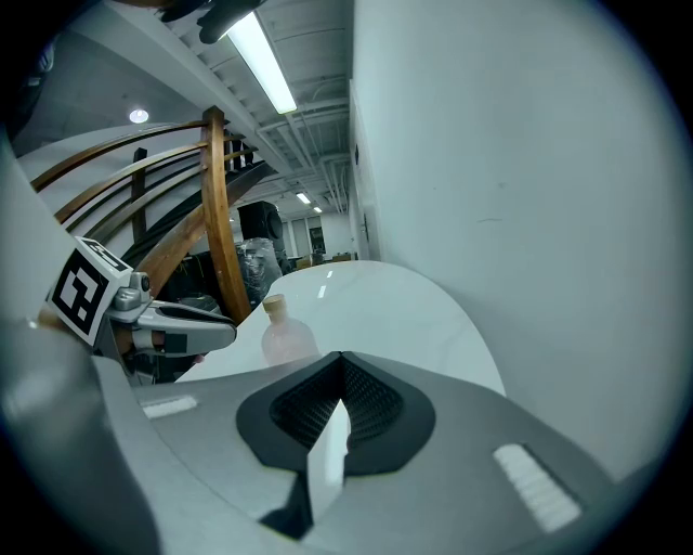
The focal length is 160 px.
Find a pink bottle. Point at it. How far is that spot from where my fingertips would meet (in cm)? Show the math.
Where the fingertips would meet: pixel (334, 353), depth ~ 10.7 cm
Pink bottle: pixel (283, 334), depth ~ 19.4 cm
Ahead = object depth - fingertip depth = 19.4 - 10.7 = 8.7 cm
Right of the fingertips ~ -7.1 cm
Down from the fingertips ~ 2.0 cm
Total distance = sqrt(ahead**2 + right**2 + down**2) = sqrt(8.7**2 + (-7.1)**2 + 2.0**2) = 11.4 cm
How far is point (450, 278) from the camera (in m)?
0.35
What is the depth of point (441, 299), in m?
0.33
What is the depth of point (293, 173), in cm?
262.8
